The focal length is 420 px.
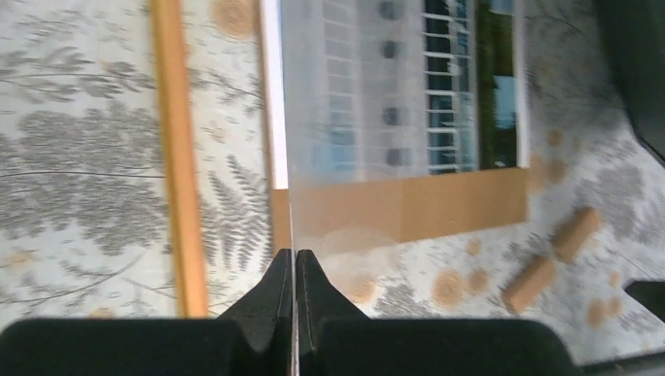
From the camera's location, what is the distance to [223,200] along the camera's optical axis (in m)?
0.320

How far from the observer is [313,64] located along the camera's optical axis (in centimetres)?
34.9

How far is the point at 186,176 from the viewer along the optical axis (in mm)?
292

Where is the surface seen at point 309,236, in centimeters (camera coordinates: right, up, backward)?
(-2.0, -4.1, -35.2)

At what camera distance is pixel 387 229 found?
39.1 centimetres

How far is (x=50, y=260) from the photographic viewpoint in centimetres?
26.4

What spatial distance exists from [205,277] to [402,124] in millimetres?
222

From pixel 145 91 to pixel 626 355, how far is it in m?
0.689

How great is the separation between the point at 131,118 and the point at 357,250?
0.214 metres

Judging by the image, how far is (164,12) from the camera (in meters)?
0.280

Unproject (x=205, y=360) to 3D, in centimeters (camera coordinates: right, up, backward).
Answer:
(-1.0, -1.3, -3.1)

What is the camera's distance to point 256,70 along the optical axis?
330mm

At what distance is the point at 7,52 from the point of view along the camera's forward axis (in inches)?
9.87

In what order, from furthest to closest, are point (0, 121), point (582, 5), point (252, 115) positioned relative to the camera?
point (582, 5)
point (252, 115)
point (0, 121)

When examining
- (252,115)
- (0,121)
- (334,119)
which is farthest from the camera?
(334,119)

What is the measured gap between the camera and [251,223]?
1.086 feet

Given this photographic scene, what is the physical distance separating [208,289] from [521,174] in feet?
1.170

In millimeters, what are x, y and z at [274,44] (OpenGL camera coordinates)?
(-47, 114, -333)

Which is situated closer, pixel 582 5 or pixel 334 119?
pixel 334 119

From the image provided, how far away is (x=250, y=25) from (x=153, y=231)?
17.5 cm

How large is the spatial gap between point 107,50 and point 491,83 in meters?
0.361

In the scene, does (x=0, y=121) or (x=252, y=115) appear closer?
(x=0, y=121)

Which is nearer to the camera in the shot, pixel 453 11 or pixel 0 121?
pixel 0 121
